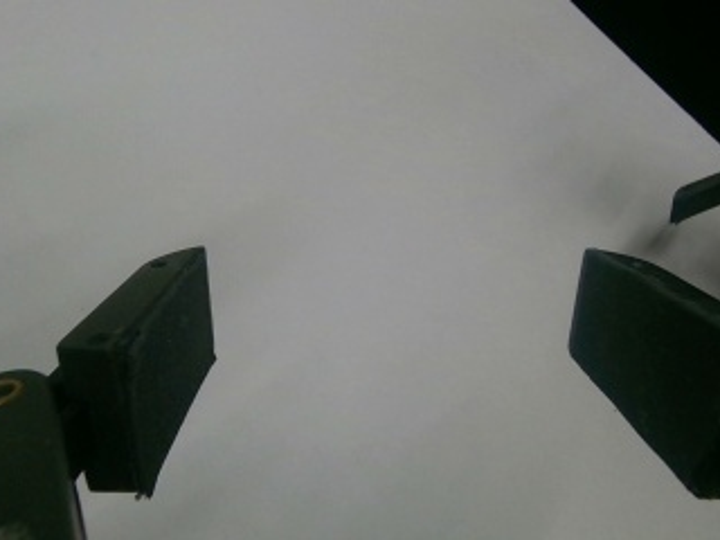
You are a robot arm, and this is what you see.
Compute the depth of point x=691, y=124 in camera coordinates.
48.1 centimeters from the camera.

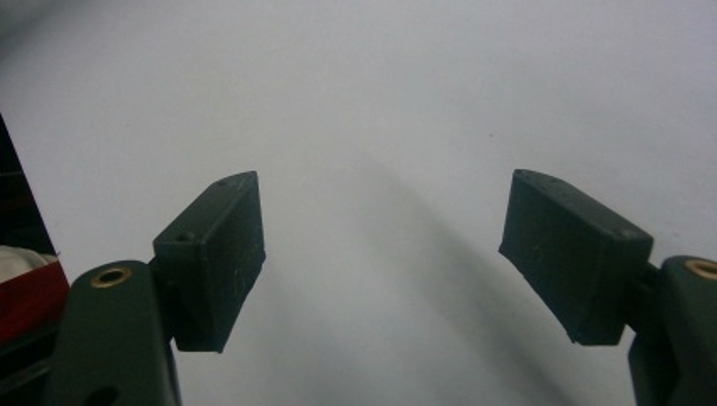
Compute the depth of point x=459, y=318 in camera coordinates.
12.3 centimeters from the camera.

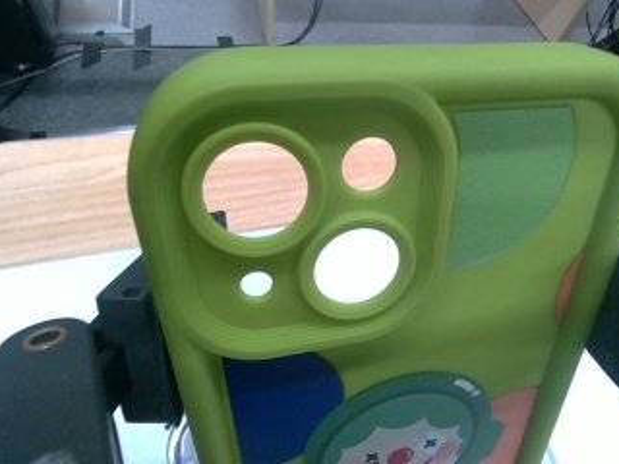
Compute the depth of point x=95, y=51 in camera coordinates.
129.4 centimeters from the camera.

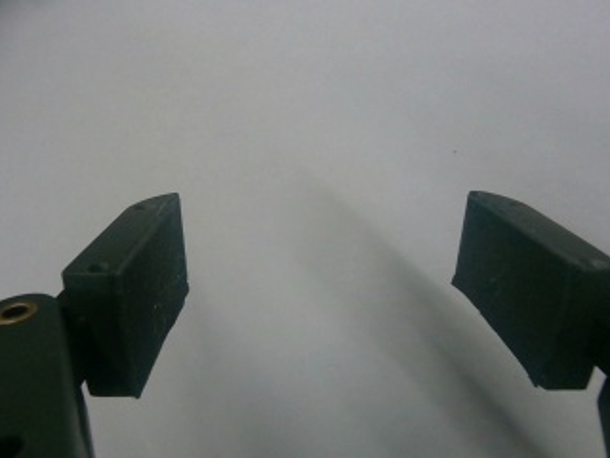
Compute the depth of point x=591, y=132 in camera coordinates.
13.8 centimeters from the camera.

